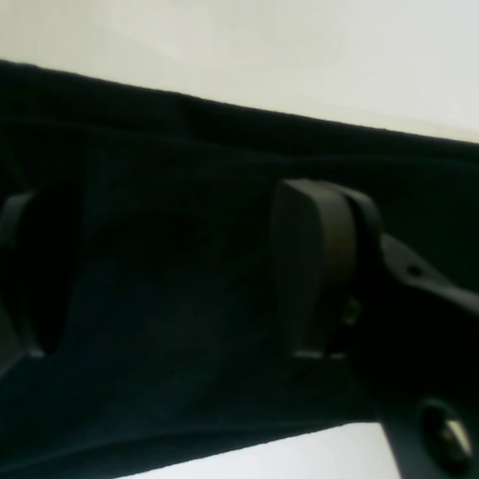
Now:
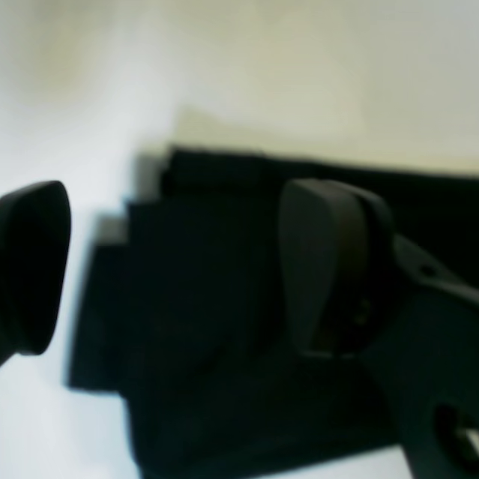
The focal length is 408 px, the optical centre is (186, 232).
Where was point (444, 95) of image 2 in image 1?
[351, 42]
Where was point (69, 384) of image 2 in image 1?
out of view
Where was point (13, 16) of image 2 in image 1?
out of view
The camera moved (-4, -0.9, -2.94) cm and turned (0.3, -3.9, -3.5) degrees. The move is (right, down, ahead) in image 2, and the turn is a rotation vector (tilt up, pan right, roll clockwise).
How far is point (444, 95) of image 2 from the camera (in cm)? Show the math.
In image 1: (351, 42)
Lens distortion: small
Without the rotation = (351, 42) rotated by (-0.3, 3.9, 3.5) degrees = (396, 50)
Parallax in x = 396 − 444 = -48 px
Pixels from centre = 396 − 186 = 210 px
Depth = (focal length × move right − pixels from centre × move ahead) ÷ parallax = (408 × (-4) − 210 × (-2.94)) ÷ (-48) = (-1632 − (-617.4)) ÷ (-48) = -1014.6 ÷ (-48) = 21.1 cm
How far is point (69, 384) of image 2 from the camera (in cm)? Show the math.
In image 1: out of view, so can't triangulate
Depth by eye ≈ 16.4 cm
